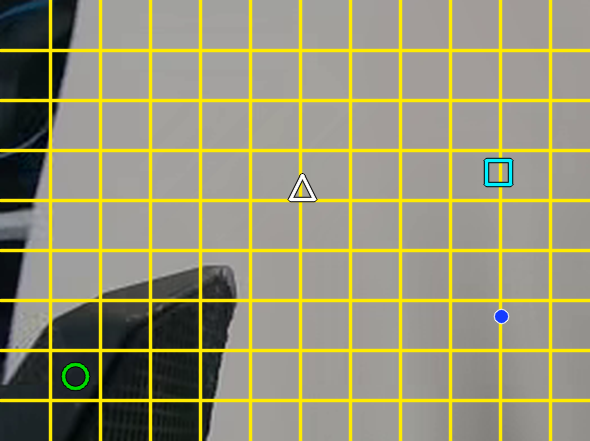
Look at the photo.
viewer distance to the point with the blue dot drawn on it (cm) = 20.9
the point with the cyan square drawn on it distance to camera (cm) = 23.3
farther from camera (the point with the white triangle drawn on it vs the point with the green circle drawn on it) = point with the white triangle drawn on it
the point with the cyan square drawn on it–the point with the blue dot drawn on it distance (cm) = 4.3
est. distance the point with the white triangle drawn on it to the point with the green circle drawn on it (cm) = 18.2
